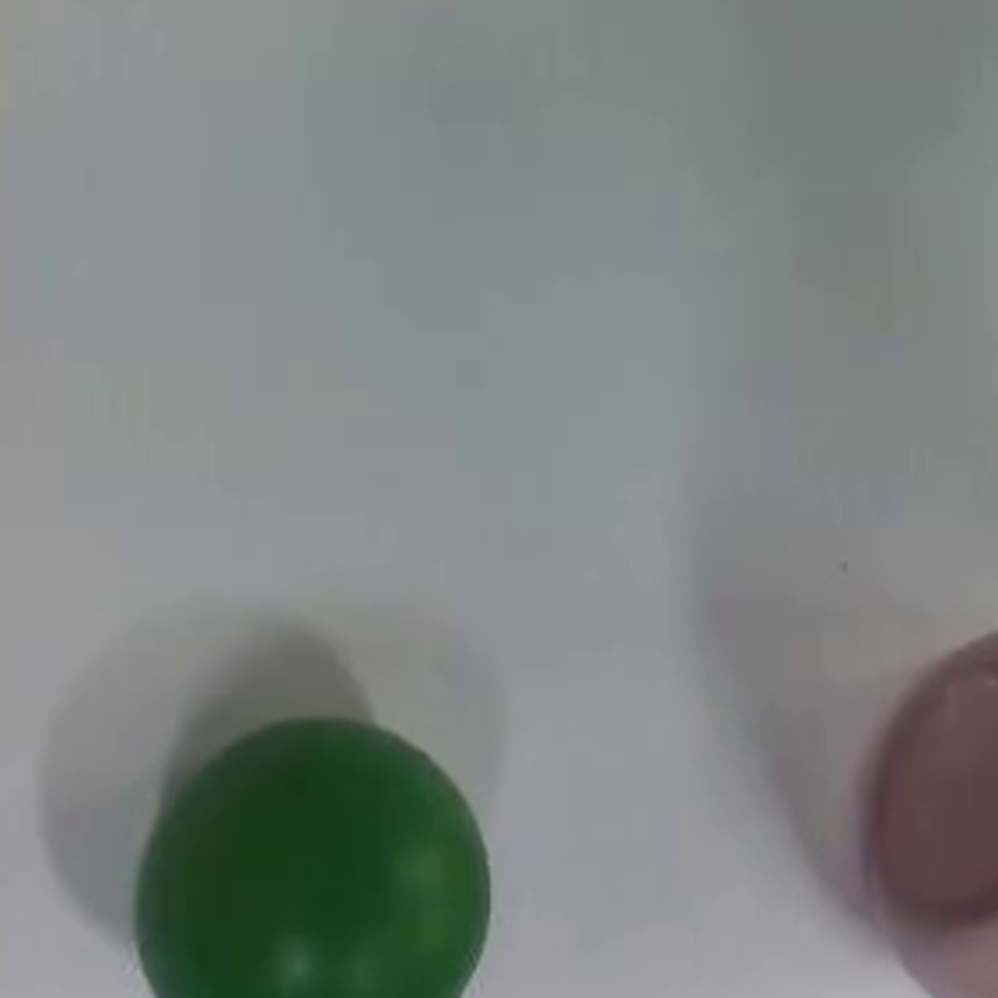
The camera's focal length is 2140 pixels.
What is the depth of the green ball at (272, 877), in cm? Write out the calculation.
Real size: about 4.2 cm
Edges: (141, 877), (488, 877)
Size in the image = 488 - 141 = 347 px
Distance from the camera = focal length * real size / size in the image = 2140 * 4.2 / 347 = 25.9 cm
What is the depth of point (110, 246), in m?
0.28
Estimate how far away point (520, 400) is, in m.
0.31
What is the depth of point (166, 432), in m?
0.28
